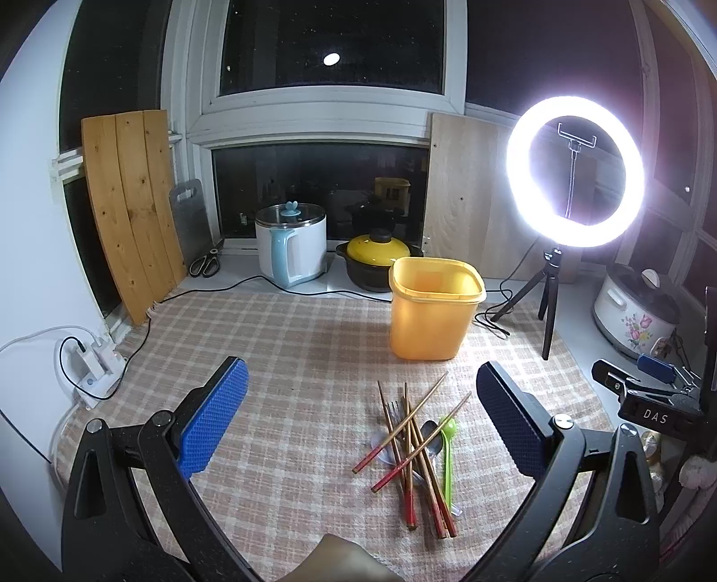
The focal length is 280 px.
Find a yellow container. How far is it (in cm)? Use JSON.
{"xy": [449, 301], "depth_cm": 35.6}
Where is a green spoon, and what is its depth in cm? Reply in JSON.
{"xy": [449, 431], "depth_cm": 31.6}
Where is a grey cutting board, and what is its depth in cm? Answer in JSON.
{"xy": [187, 194], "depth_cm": 60.4}
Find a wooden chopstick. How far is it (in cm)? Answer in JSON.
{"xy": [369, 457], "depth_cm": 28.4}
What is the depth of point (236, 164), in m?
0.68
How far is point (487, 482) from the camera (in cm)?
24.8
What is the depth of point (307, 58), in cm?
50.2
